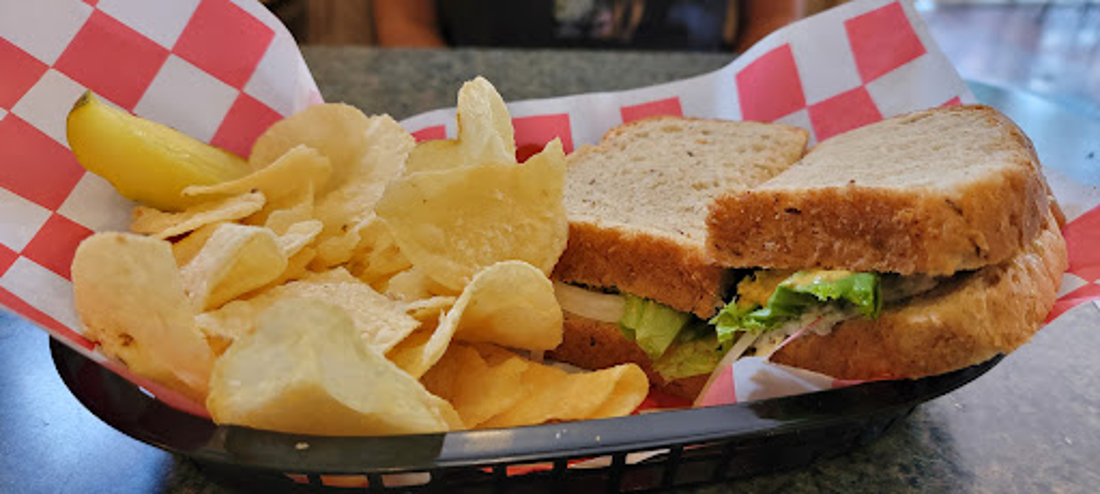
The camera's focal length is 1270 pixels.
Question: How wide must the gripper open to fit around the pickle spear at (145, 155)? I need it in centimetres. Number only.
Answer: 2.6

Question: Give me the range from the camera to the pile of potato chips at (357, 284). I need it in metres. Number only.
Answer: 0.377

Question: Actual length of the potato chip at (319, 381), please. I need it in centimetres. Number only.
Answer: 6.0

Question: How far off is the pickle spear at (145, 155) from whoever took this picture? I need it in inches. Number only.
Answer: 15.8

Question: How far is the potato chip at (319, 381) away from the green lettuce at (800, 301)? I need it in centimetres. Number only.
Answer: 12.9

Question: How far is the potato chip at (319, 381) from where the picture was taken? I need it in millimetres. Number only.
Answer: 298

